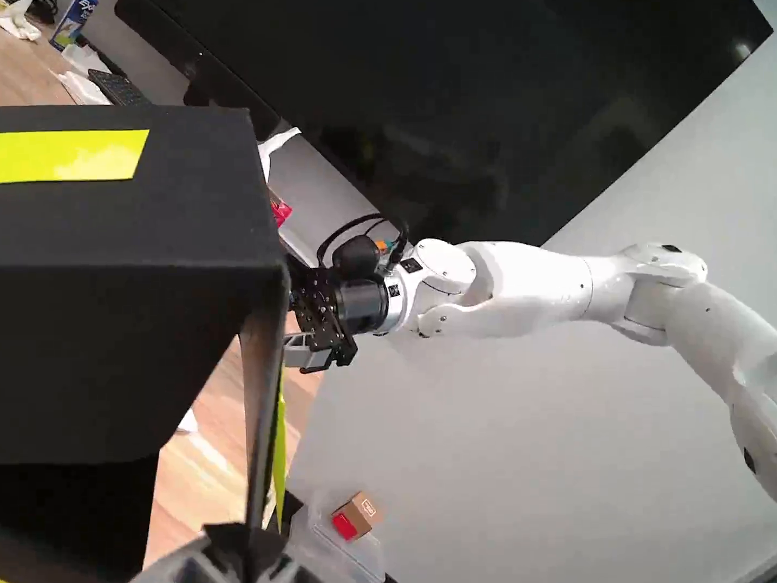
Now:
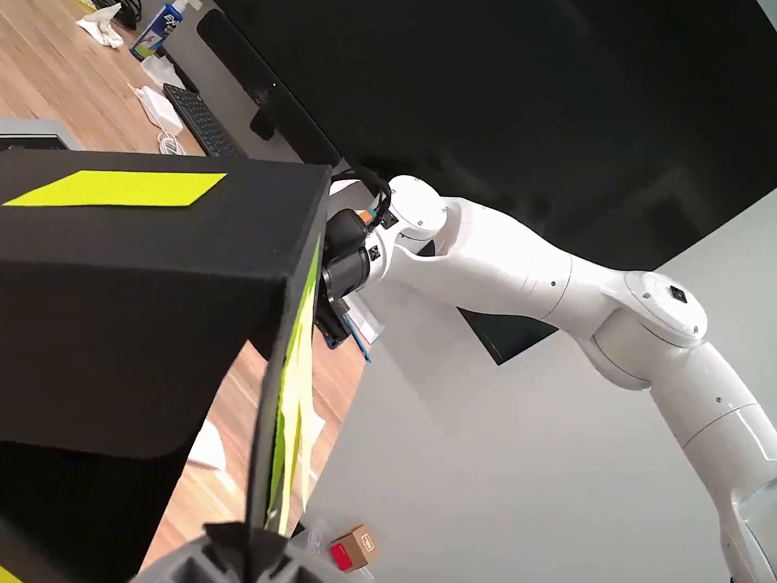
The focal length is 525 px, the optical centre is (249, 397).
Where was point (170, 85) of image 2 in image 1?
[94, 70]
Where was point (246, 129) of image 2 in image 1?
[179, 104]
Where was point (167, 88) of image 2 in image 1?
[92, 73]
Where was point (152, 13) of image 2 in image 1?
[67, 2]
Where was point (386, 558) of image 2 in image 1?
[390, 522]
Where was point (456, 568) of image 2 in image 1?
[462, 520]
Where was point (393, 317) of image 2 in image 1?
hidden
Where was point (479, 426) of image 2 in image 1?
[462, 372]
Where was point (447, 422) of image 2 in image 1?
[429, 373]
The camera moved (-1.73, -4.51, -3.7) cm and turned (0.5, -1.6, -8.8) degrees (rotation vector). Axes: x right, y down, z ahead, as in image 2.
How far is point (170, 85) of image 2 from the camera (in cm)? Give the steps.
Same point in image 1: (94, 70)
Lens distortion: too large to triangulate
Depth by eye ≈ 113.7 cm
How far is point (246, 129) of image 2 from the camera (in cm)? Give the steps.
Same point in image 1: (179, 104)
Lens distortion: too large to triangulate
Depth by eye ≈ 133.6 cm
